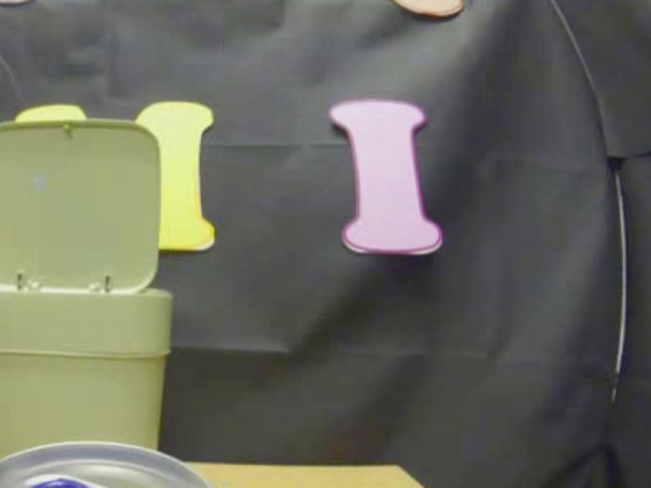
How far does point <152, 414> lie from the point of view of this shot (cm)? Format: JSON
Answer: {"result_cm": 33.4}
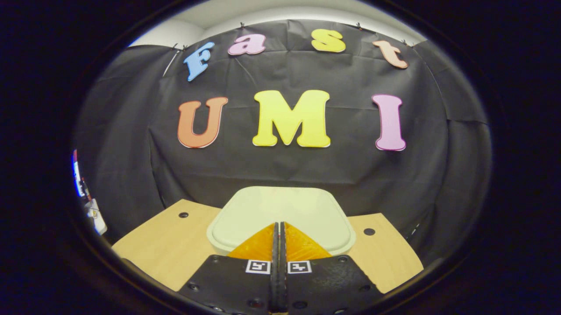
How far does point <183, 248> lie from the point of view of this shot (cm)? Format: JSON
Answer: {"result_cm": 31.3}
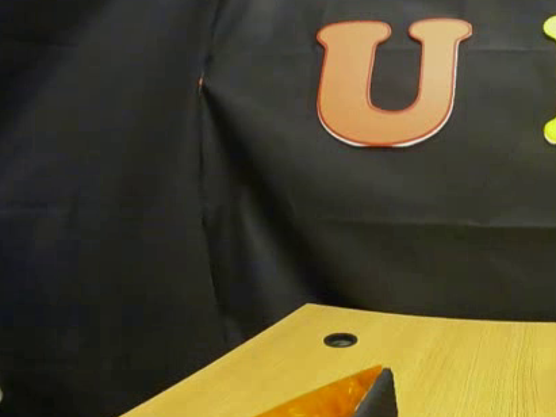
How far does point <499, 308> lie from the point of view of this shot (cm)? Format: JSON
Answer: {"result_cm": 66.7}
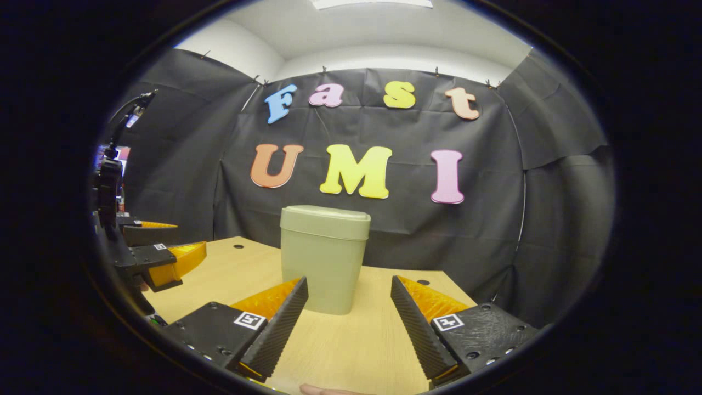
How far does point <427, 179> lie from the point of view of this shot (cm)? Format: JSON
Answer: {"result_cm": 78.2}
